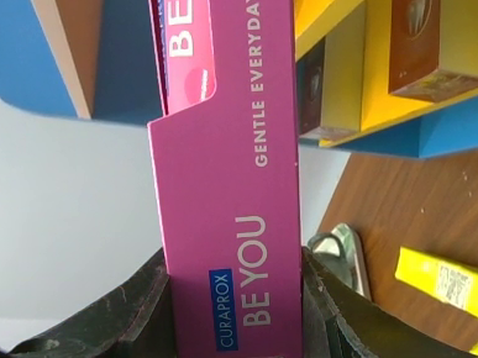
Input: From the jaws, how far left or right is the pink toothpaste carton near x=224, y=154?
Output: left 0.3 centimeters
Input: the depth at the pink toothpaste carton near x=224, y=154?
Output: 10.6 centimeters
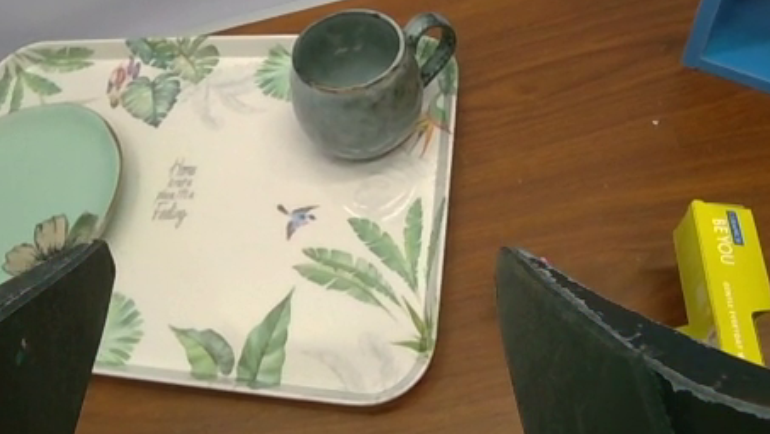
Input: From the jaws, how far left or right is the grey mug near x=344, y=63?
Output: right 1.5 centimeters
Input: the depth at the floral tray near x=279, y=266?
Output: 46.8 centimeters
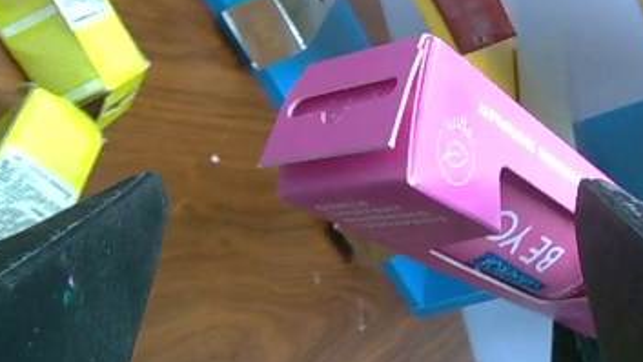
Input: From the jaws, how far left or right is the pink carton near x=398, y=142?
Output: right 0.6 centimeters
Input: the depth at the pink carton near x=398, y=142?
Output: 14.2 centimeters
